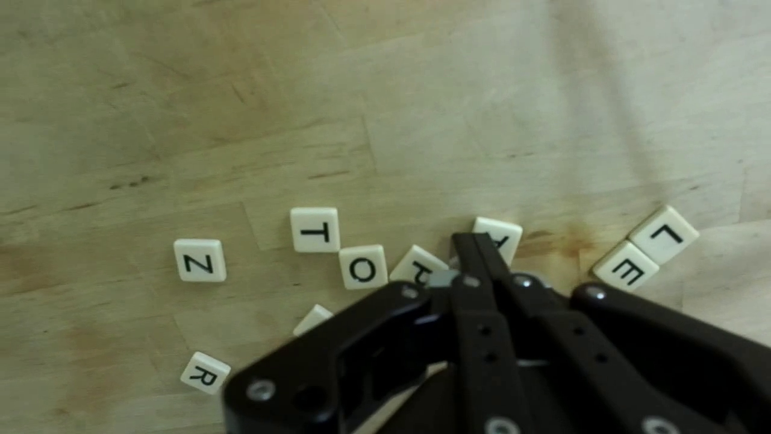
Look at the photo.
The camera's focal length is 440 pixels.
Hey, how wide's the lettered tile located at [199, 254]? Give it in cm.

Around 2.0 cm across.

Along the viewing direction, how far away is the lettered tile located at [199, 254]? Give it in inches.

Roughly 7.2 in from the viewpoint.

